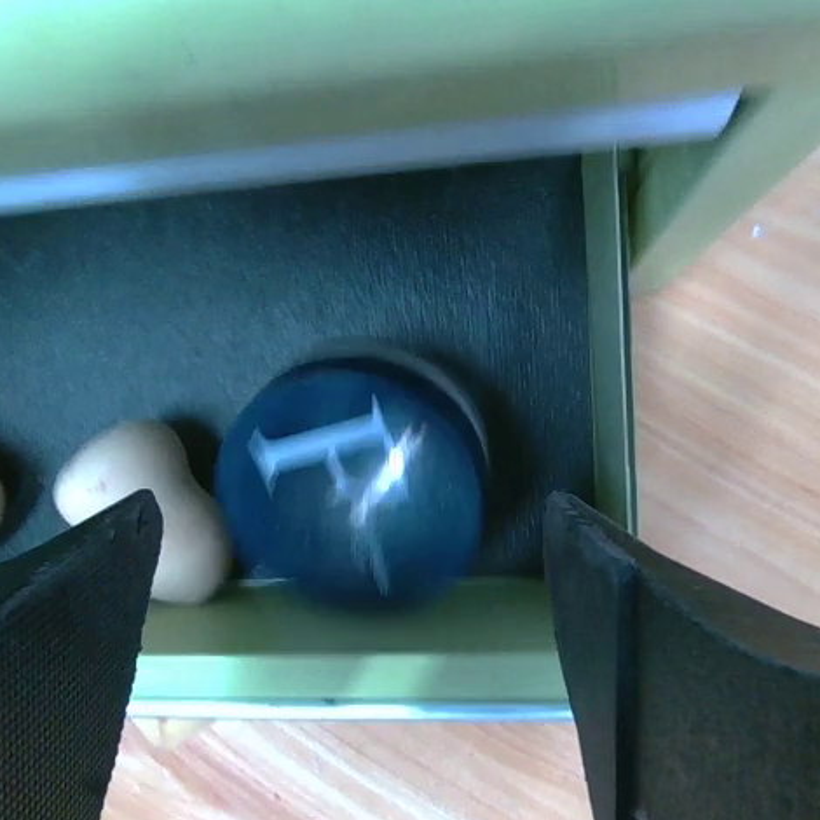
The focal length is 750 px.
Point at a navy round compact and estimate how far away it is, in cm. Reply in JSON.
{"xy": [351, 461], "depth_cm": 18.1}
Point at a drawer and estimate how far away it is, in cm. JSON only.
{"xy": [54, 323], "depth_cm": 24.0}
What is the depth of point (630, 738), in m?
0.098
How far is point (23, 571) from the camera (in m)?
0.100
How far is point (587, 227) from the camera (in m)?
0.214
